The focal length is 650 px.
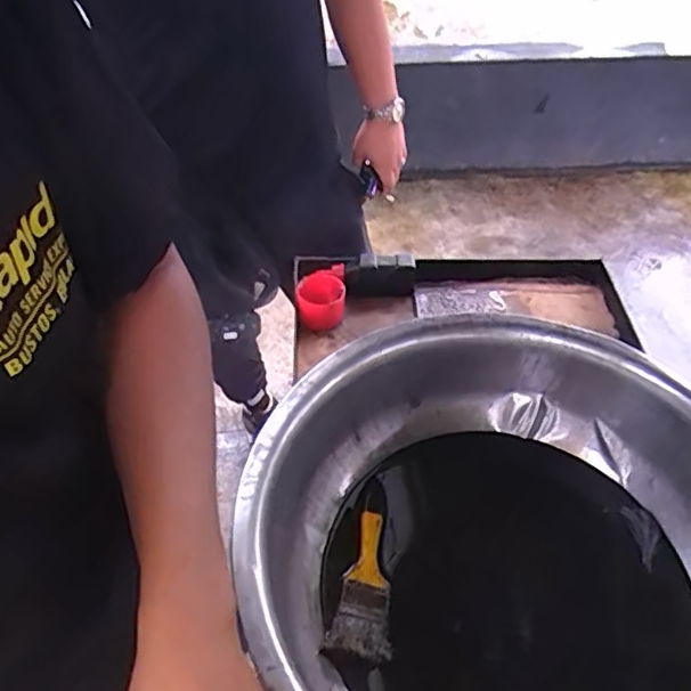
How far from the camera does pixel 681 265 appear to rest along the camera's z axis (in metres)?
2.115

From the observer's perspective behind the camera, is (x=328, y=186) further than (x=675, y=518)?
Yes

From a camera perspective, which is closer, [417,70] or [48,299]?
[48,299]

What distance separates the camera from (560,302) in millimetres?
922

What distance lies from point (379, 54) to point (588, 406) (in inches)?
25.31

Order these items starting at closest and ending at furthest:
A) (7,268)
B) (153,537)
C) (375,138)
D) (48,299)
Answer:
(7,268), (48,299), (153,537), (375,138)

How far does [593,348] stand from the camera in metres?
0.697

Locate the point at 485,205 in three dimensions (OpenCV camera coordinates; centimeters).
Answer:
(50.8, -50.8, 235.4)

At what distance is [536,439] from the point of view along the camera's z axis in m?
0.753

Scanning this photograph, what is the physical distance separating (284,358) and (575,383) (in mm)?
1220

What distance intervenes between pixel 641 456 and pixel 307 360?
413mm

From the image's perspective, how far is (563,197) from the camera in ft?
7.888

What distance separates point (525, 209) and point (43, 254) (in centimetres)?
225.2

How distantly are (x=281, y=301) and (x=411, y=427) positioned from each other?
1.330 metres

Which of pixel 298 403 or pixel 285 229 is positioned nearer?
pixel 298 403

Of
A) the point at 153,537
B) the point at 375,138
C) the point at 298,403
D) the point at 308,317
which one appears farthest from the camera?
the point at 375,138

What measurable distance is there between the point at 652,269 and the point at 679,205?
0.426m

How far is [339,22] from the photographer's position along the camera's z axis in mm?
1026

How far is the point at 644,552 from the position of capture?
66.3 centimetres

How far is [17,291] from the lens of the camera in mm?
276

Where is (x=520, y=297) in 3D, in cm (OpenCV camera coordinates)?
(24.9, -6.9, 92.2)

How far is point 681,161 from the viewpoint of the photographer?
255.7 cm

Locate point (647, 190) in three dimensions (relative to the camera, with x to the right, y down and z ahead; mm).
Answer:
(1124, -576, 2412)
